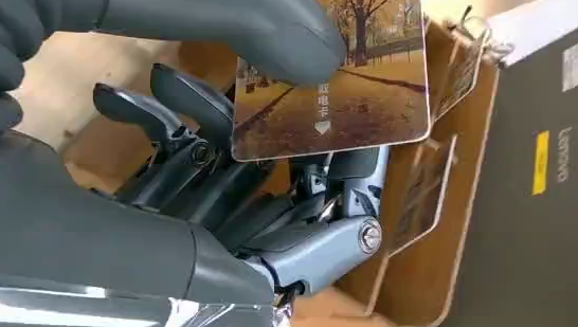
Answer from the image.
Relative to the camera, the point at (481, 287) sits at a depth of 0.39 m.
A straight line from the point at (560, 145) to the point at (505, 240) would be 0.10 m long.
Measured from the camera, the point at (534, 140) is 0.43 m away.
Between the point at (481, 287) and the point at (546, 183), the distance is 0.11 m.
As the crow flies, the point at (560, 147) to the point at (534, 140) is 0.04 m.
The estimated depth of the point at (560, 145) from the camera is 0.40 m.
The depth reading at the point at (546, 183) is 0.39 m.
